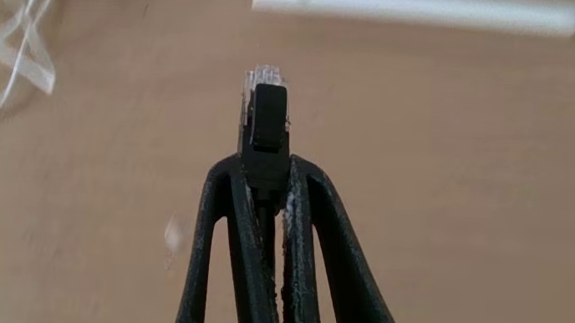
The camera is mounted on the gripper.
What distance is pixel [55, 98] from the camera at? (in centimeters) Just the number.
26.2

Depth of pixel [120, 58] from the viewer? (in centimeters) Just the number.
27.6

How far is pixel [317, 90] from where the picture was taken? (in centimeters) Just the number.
28.9

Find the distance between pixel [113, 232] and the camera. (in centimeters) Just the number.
24.4

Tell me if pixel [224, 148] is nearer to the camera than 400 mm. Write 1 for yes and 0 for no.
1

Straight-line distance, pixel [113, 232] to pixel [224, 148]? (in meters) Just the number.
0.067

